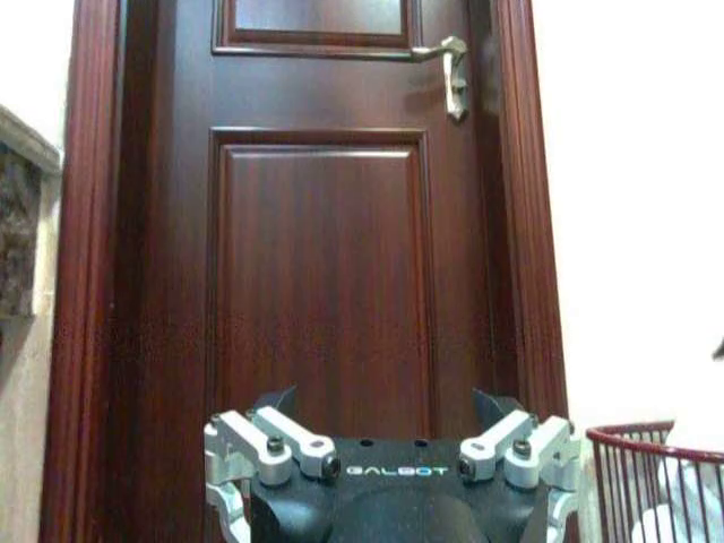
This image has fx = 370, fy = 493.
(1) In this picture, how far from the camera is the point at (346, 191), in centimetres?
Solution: 76.7
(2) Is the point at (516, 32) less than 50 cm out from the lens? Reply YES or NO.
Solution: NO
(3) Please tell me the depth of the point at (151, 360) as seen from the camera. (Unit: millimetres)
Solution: 683
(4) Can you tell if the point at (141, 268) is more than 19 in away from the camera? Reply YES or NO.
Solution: YES
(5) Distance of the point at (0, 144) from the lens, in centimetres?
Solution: 51.8
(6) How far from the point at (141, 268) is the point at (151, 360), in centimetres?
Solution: 12.9
